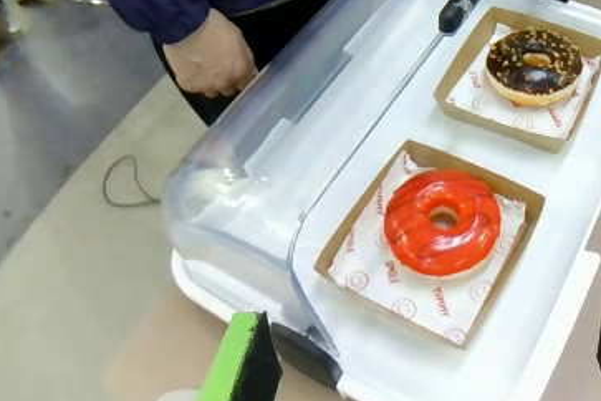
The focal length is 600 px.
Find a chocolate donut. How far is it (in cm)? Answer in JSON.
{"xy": [532, 65], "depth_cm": 56.2}
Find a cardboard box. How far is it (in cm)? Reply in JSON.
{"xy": [426, 156], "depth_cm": 50.6}
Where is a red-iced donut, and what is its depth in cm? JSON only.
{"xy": [444, 214], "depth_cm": 46.8}
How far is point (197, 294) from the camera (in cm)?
44.4
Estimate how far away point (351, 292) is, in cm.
44.2
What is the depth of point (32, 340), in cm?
135.6
